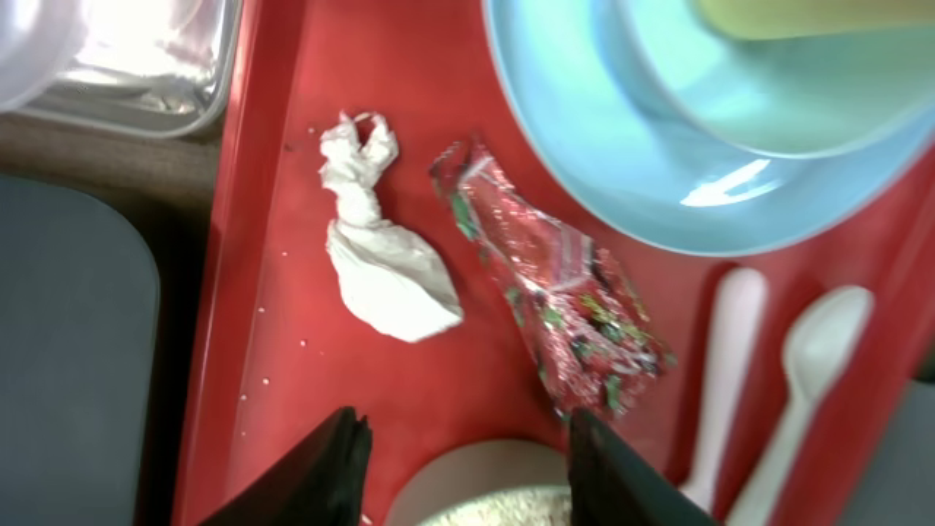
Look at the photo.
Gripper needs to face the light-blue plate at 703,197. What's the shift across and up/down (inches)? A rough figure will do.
right: 4 in and up: 1 in
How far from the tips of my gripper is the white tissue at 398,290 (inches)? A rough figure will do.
approximately 3 in
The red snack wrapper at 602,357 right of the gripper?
yep
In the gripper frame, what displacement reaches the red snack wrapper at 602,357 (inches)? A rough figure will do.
right: 2 in, down: 2 in and forward: 4 in
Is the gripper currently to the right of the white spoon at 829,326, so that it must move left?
nope
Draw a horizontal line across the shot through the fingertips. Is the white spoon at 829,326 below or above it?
above
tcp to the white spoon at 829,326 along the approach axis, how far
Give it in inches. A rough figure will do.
approximately 4 in
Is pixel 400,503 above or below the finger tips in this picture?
below
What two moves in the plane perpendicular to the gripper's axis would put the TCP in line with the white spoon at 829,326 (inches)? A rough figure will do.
right: 6 in and down: 2 in
